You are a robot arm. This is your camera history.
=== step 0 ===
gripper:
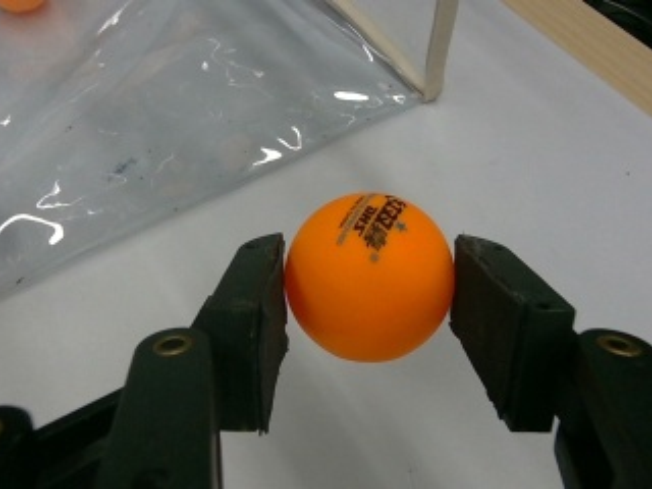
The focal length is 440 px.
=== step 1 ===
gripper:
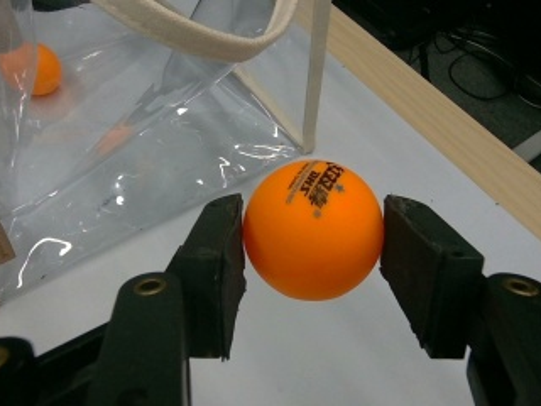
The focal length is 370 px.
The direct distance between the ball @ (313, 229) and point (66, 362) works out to 5.3 cm.
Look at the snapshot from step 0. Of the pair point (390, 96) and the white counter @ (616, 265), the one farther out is point (390, 96).
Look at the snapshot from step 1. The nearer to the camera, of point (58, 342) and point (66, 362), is point (66, 362).
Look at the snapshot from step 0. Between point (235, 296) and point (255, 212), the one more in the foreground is point (235, 296).
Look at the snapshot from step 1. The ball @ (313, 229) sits 8.3 cm from the camera.
